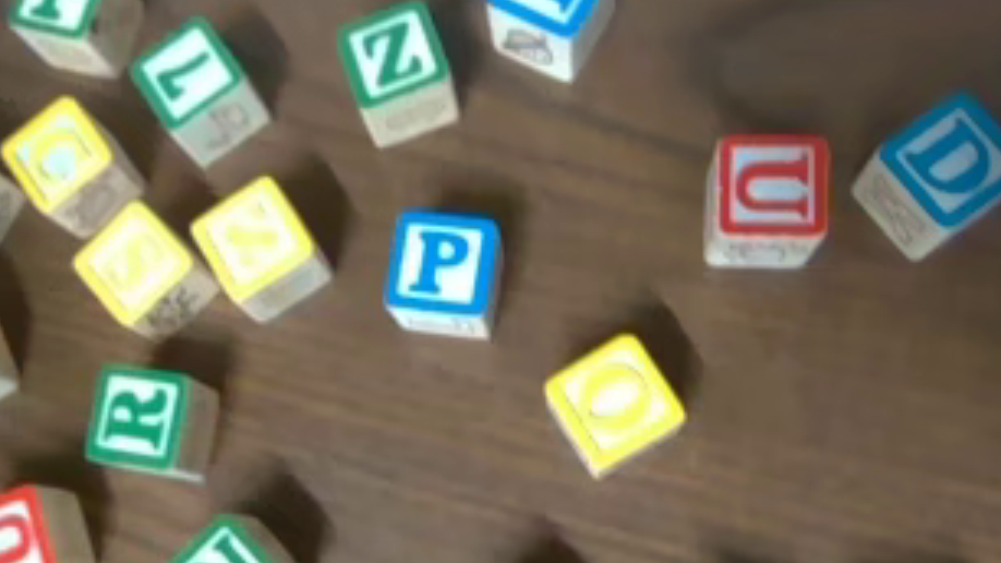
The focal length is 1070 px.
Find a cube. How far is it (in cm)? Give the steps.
Pixel: (443, 256)
Edge pixels: (436, 330), (451, 214)
Apparent size = √((451 − 436)² + (330 − 214)²) = 117 px
True size ≈ 3.5 cm
Distance = focal length × true size ÷ apparent size = 1070 × 3.5 ÷ 117 = 32.0 cm
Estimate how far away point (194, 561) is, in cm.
31.5
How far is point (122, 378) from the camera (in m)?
0.328
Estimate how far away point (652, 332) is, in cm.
33.0
